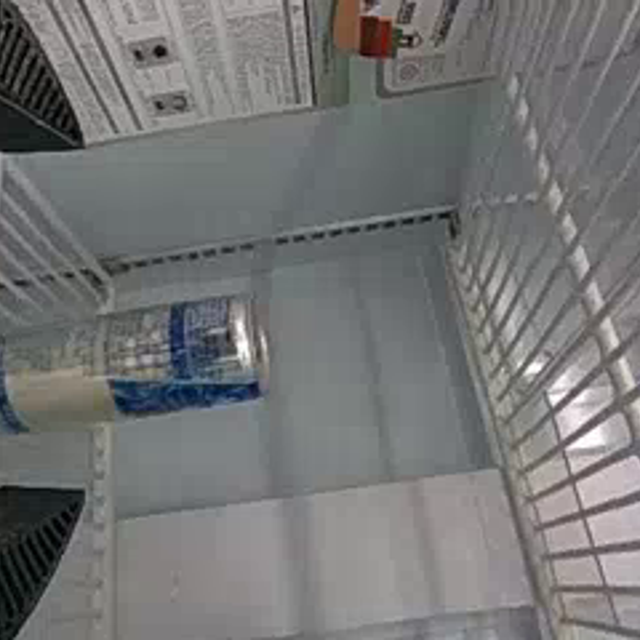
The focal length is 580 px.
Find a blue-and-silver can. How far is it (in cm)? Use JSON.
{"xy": [132, 361], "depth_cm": 26.3}
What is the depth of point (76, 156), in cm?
34.8
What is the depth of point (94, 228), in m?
0.41
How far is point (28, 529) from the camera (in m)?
0.15
